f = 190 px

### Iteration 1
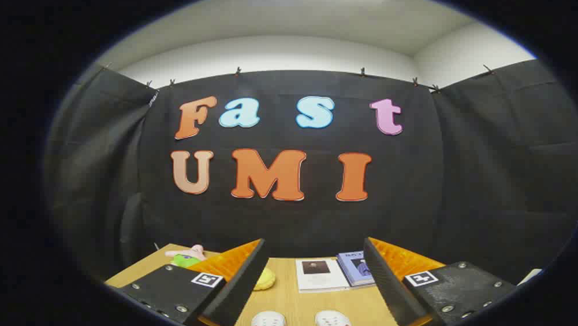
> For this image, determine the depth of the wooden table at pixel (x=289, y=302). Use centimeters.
Approximately 48.0 centimeters

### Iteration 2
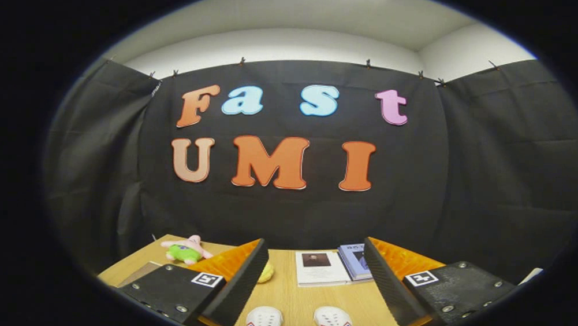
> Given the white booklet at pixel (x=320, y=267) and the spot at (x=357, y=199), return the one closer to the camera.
The white booklet at pixel (x=320, y=267)

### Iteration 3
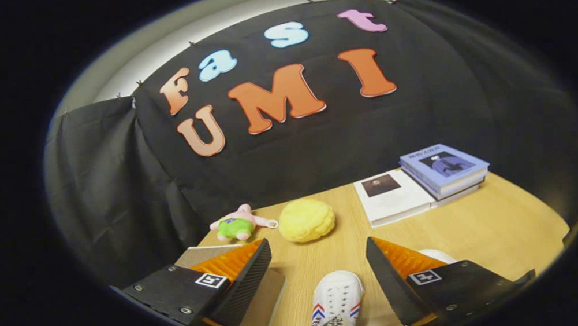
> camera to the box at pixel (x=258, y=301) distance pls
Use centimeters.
Approximately 24.8 centimeters
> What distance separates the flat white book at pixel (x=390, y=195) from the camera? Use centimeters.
Approximately 47.3 centimeters
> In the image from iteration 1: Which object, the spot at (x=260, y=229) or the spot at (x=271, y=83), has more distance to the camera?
The spot at (x=271, y=83)
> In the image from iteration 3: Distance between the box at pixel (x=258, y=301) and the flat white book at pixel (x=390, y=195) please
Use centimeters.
Approximately 45.5 centimeters
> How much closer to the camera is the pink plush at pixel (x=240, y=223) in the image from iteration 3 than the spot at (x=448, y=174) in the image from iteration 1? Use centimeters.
32.4 centimeters
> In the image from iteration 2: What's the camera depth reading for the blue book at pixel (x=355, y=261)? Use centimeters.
Approximately 59.6 centimeters
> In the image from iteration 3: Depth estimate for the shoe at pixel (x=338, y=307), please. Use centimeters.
Approximately 19.6 centimeters
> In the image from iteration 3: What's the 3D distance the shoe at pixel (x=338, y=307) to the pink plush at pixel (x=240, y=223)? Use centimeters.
Approximately 46.3 centimeters
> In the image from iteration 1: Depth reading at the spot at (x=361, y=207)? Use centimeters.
Approximately 94.1 centimeters
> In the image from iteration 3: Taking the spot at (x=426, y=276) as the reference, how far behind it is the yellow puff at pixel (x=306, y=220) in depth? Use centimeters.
Approximately 37.3 centimeters
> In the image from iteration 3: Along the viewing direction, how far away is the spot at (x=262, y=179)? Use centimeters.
Approximately 95.7 centimeters
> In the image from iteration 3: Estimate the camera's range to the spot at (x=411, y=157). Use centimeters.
Approximately 53.2 centimeters
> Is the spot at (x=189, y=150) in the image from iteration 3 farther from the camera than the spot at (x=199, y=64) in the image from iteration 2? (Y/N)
N
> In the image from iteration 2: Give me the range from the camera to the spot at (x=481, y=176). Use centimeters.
Approximately 67.6 centimeters
